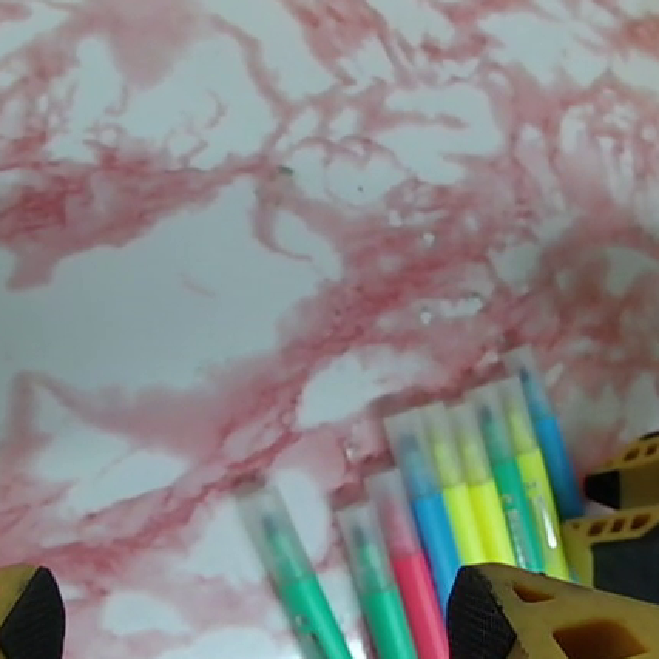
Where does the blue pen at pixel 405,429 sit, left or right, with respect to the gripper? right
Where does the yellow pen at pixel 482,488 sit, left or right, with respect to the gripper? right
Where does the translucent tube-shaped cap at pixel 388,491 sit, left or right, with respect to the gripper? right
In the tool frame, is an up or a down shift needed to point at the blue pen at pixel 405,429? down
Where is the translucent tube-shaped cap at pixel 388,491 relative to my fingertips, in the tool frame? right 50 mm / down 101 mm / forward 121 mm
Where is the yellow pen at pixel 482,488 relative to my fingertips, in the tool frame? right 94 mm / down 111 mm / forward 128 mm
